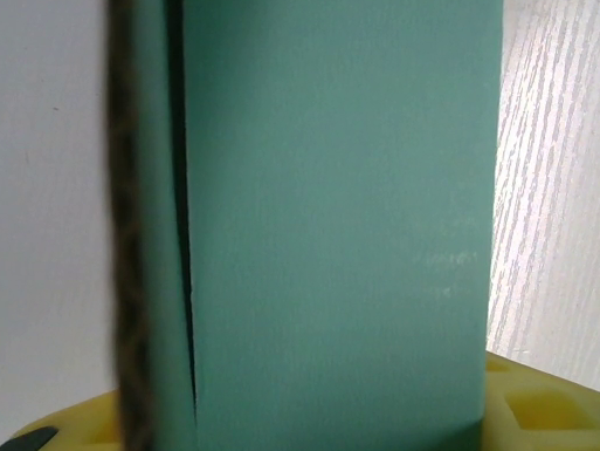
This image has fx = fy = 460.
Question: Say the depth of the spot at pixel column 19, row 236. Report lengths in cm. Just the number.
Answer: 15.4

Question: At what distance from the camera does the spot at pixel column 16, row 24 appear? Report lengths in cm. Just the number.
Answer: 14.5

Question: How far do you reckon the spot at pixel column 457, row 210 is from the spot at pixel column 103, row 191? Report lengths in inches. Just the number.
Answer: 5.0

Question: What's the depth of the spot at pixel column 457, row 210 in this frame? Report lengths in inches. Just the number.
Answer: 2.3

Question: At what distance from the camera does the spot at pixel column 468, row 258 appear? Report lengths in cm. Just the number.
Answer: 6.0

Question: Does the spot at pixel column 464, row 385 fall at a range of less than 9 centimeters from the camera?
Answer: yes

